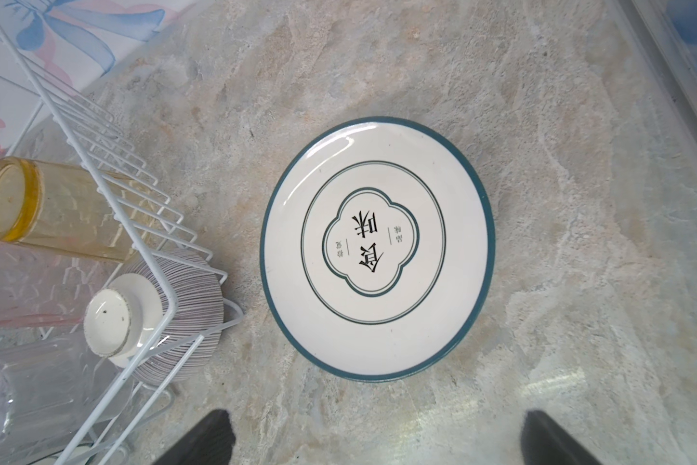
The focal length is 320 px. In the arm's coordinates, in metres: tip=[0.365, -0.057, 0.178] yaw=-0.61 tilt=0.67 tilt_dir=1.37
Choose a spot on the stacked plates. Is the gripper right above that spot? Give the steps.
Stacked plates: pixel (378, 249)
Where the gripper would land: (431, 351)
Gap right in the image ~ -0.039 m
Gap up in the image ~ 0.067 m
Image right, in the arm's axes = (cos(yaw), sin(yaw)) = (cos(-0.61), sin(-0.61)) = (0.820, -0.573)
Image up, in the arm's axes = (-sin(yaw), cos(yaw)) = (0.573, 0.820)
Move = gap right * image right + gap up * image up = -0.039 * (0.820, -0.573) + 0.067 * (0.573, 0.820) = (0.006, 0.077) m
Goal = tip + move = (0.365, -0.057) + (0.006, 0.077) = (0.371, 0.020) m
Length of the move = sqrt(0.006**2 + 0.077**2) = 0.077 m
Lined up (within 0.02 m)? 0.077 >= 0.02, so no
